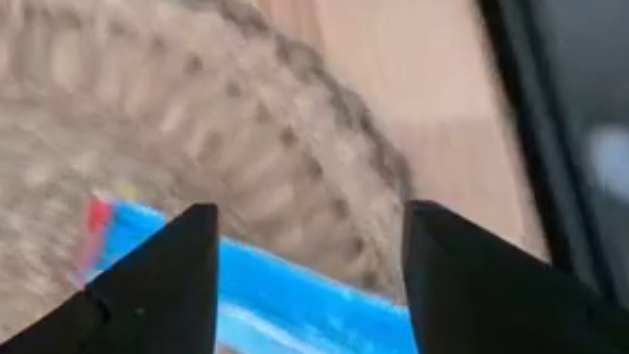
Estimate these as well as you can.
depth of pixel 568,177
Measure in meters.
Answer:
~0.299 m
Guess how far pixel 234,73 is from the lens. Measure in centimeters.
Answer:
~28.6 cm
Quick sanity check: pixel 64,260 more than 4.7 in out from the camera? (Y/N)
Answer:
Y
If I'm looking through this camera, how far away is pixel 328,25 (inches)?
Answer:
~11.9 in
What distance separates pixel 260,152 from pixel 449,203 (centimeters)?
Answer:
~7.9 cm
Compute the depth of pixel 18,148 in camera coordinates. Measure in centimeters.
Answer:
~26.5 cm
